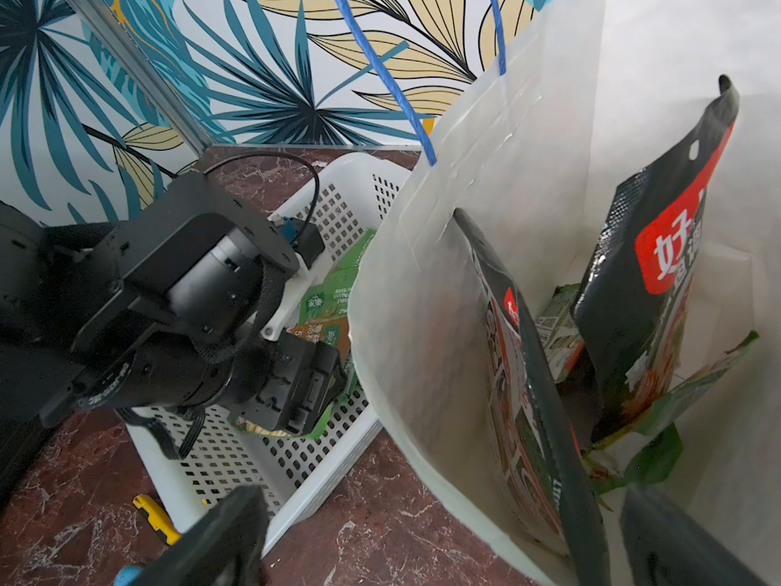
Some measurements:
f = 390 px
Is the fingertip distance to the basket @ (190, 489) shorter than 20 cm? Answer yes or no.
no
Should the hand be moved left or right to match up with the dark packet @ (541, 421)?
right
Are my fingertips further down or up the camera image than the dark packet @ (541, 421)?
down
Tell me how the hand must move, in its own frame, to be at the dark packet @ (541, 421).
3.6 cm to the right / 2.1 cm down / 4.6 cm forward
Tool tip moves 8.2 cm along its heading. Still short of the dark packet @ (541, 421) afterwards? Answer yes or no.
no
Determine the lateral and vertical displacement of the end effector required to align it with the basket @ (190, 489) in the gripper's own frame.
20.3 cm to the left / 19.4 cm down
